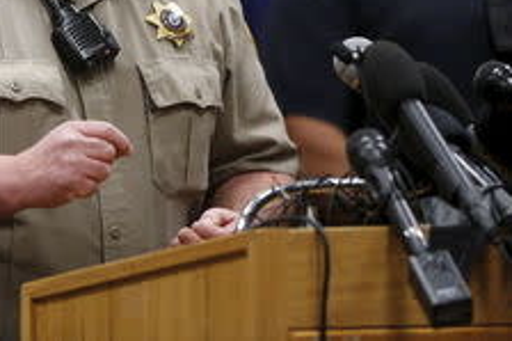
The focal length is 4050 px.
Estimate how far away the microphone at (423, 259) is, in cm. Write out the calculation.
Edges: (361, 129), (461, 325)
Real span across the line of sight ≈ 22.7 cm
Span in pixels = sqrt((461 - 361)^2 + (325 - 129)^2) = 220 px
Distance from the camera = focal length * real span / span in pixels = 4050 * 22.7 / 220 = 417.9 cm
